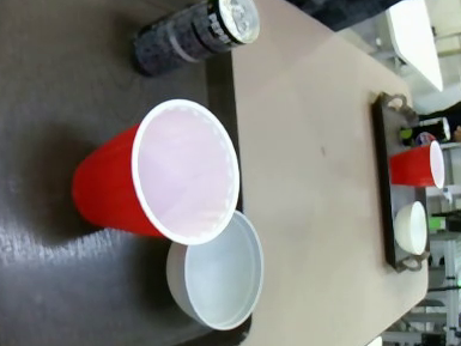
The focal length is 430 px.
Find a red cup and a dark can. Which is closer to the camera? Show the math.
Red cup: pixel (416, 168), depth ≈ 87.7 cm
Dark can: pixel (222, 24), depth ≈ 35.2 cm
Depths: 35.2 < 87.7
Closer: dark can
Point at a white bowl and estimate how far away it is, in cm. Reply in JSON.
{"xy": [216, 275], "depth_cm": 44.6}
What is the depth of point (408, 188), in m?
0.991
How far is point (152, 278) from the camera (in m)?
0.416
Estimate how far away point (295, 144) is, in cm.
63.2
